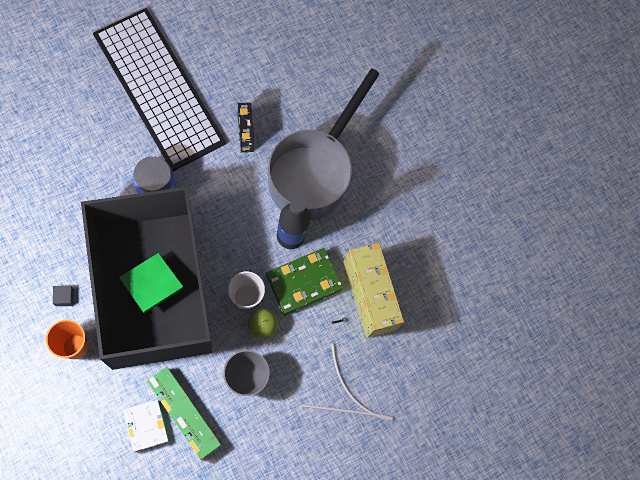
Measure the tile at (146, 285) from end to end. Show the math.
Real size: about 9.0 cm
Edge pixels: (132, 295), (170, 270)
Apparent size = sqrt((170 - 132)^2 + (295 - 270)^2) = 45 px
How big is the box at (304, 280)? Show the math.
Real size: about 13.3 cm
Edge pixels: (274, 294), (333, 268)
Apparent size = sqrt((333 - 274)^2 + (294 - 268)^2) = 64 px
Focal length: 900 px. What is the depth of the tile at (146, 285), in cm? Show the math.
Depth = focal length * real size / apparent size = 900 * 9.0 / 45 = 180.0 cm
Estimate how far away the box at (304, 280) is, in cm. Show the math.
Depth = focal length * real size / apparent size = 900 * 13.3 / 64 = 187.0 cm
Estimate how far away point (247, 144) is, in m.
1.881
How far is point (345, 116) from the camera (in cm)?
185.7
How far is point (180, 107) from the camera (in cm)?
192.5
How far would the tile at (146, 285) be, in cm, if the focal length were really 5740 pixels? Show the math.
Depth = focal length * real size / apparent size = 5740 * 9.0 / 45 = 1148.0 cm
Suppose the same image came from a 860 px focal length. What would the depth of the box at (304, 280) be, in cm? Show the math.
Depth = focal length * real size / apparent size = 860 * 13.3 / 64 = 178.7 cm
